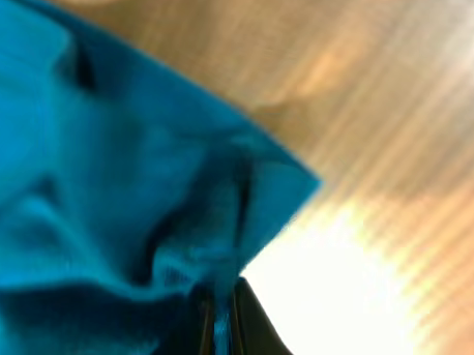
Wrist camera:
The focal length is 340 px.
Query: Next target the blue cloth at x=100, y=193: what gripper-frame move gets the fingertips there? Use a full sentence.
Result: The arm brings its fingertips to the blue cloth at x=100, y=193 by translating the gripper 4.8 cm left, 1.0 cm up and 3.8 cm forward.
